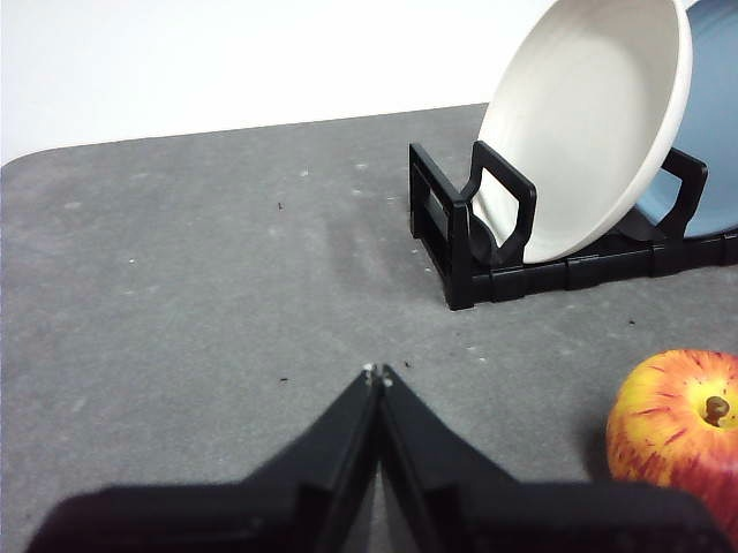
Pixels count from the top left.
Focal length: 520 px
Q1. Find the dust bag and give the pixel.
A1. Dust bag not visible.

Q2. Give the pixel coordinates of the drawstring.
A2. Not visible.

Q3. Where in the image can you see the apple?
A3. (680,427)

